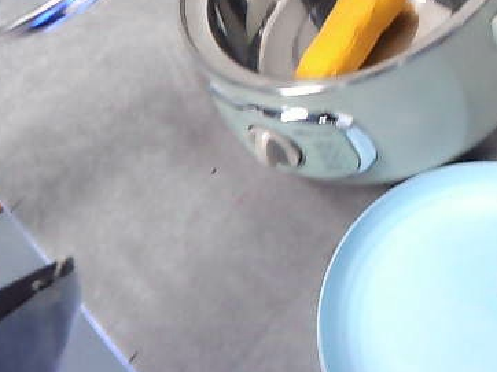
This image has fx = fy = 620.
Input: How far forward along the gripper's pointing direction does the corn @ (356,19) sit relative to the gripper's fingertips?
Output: 32.4 centimeters ahead.
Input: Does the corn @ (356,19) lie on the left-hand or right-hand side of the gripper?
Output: Looks like right.
